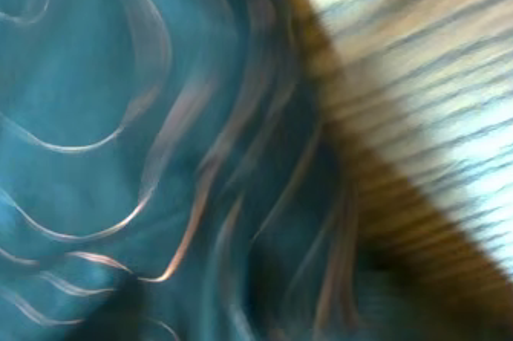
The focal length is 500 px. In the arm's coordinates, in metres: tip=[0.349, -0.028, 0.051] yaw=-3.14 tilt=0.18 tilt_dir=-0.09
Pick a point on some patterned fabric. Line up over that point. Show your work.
Patterned fabric: pixel (43, 116)
Going straight down, the gripper lands at: (284, 178)
Error right in the picture ~ -0.073 m
Error up in the picture ~ 0.009 m
Picture right, in the arm's axes = (cos(yaw), sin(yaw)) = (cos(-3.14), sin(-3.14)) = (-1.000, -0.002)
Picture up, in the arm's axes = (-sin(yaw), cos(yaw)) = (0.002, -1.000)
Move = error right * picture right + error up * picture up = -0.073 * (-1.000, -0.002) + 0.009 * (0.002, -1.000) = (0.073, -0.009) m
Target = tip + move = (0.349, -0.028) + (0.073, -0.009) = (0.422, -0.037) m
Distance to move = sqrt(0.073**2 + (-0.009)**2) = 0.074 m
Lined up to begin with (within 0.02 m)? 0.074 >= 0.02, so no
